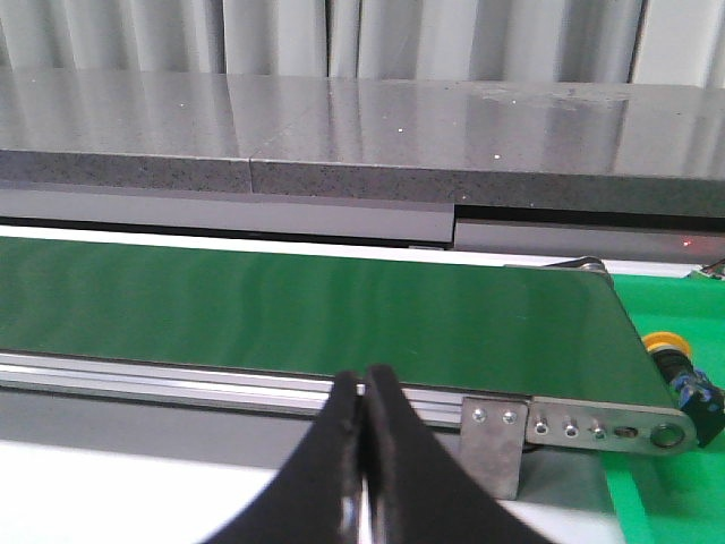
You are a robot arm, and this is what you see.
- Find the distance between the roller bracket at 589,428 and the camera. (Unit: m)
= 0.288
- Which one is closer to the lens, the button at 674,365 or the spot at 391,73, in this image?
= button at 674,365
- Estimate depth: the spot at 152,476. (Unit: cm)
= 33.6
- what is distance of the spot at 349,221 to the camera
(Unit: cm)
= 62.5
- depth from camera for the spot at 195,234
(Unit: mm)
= 657
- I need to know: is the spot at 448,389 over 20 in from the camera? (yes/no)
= No.
